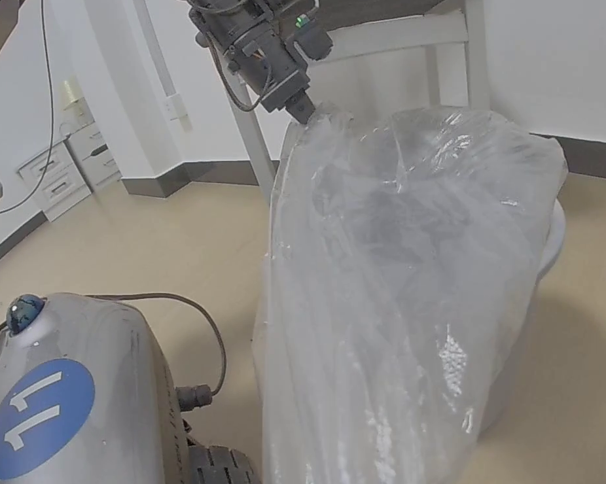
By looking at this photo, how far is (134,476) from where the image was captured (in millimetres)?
157

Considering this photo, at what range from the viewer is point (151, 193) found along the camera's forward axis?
1625 mm

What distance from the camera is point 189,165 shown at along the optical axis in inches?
59.28

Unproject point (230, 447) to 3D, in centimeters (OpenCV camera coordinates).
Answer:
(-10.8, 25.6, 39.6)

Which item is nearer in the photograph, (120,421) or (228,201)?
(120,421)

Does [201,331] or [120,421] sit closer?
[120,421]

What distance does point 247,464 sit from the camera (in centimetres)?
28.7

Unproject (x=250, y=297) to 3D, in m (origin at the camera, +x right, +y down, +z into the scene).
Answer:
(-0.104, 0.105, 0.665)

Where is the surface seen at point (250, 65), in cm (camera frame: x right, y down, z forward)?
(-6.3, -18.8, 36.2)

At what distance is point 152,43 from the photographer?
1.204 m

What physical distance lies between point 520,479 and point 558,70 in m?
0.856

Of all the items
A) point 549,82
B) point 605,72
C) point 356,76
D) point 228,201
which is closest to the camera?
point 605,72

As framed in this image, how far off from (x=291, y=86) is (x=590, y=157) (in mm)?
770

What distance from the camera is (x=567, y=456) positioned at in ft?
0.745

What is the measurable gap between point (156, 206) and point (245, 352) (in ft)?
3.740

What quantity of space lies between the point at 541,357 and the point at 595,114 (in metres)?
0.660

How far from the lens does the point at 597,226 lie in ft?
1.661

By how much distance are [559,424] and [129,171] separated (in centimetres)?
191.1

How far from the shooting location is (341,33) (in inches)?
16.53

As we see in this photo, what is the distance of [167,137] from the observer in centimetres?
146.5

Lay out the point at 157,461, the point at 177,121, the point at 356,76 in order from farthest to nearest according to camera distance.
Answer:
the point at 177,121
the point at 356,76
the point at 157,461

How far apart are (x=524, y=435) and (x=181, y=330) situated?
2.016 feet

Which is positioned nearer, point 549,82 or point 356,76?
point 549,82
